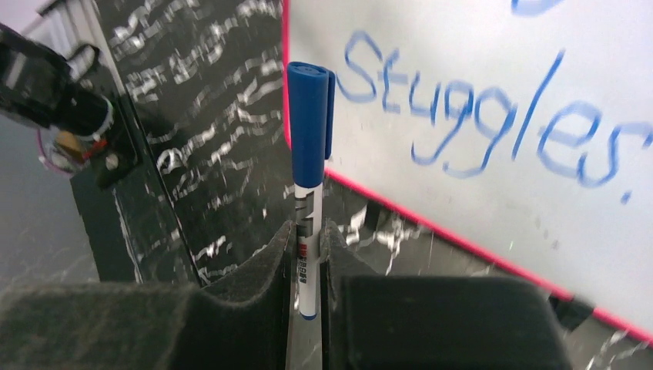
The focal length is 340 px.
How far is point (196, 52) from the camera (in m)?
0.448
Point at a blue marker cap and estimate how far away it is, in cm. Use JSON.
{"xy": [311, 79], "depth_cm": 8.9}
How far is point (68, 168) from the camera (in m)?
0.466
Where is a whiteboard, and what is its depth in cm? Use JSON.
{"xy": [493, 116], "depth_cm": 19.8}
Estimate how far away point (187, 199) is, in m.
0.388
